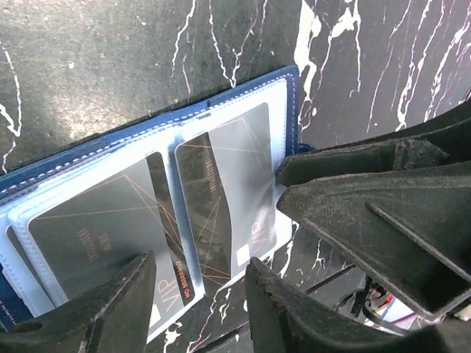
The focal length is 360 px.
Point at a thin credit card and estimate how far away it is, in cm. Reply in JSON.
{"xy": [120, 219], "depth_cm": 13.0}
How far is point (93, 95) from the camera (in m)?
0.116
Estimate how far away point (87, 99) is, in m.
0.115
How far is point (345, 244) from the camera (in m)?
0.154
